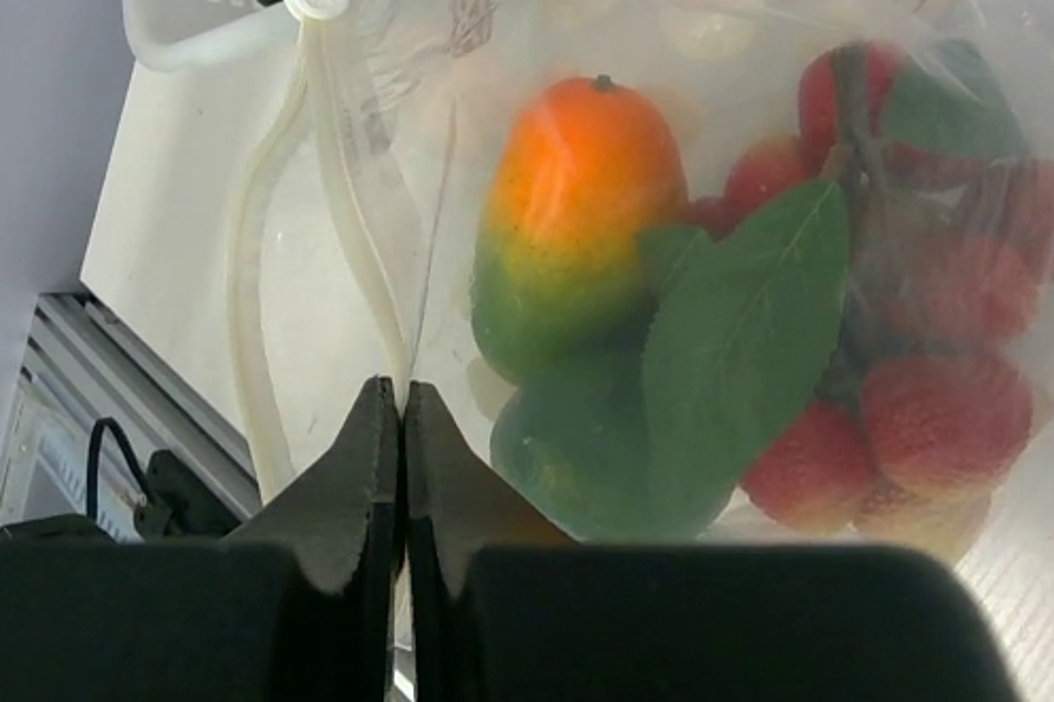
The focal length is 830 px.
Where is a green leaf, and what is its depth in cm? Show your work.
Position in the image: (749, 323)
Endpoints: (677, 285), (813, 393)
Apparent size = sqrt((813 - 677)^2 + (393 - 285)^2) = 174 px
Real size ≈ 4.4 cm
Depth = focal length * real size / apparent size = 830 * 4.4 / 174 = 21.0 cm
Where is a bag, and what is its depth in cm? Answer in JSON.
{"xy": [715, 238], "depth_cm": 22.6}
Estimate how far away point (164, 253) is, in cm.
59.7
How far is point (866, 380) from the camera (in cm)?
22.5
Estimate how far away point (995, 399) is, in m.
0.227
